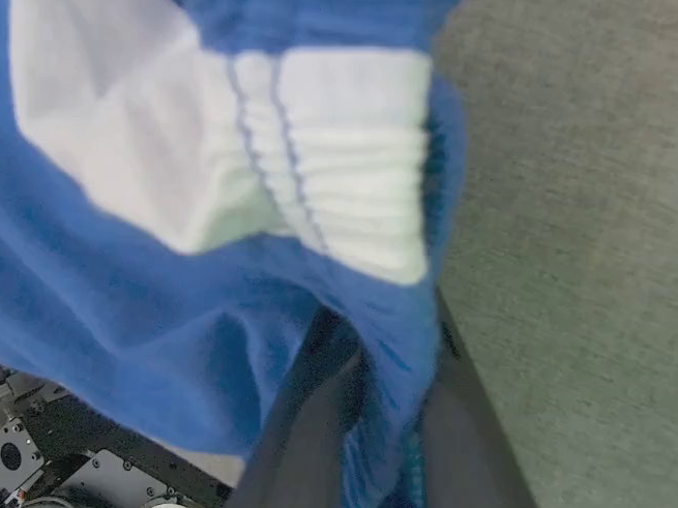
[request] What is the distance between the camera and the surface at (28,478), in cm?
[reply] 45.4 cm
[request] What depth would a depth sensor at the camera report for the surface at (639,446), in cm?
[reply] 12.0 cm
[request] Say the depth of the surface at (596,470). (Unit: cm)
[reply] 12.6 cm
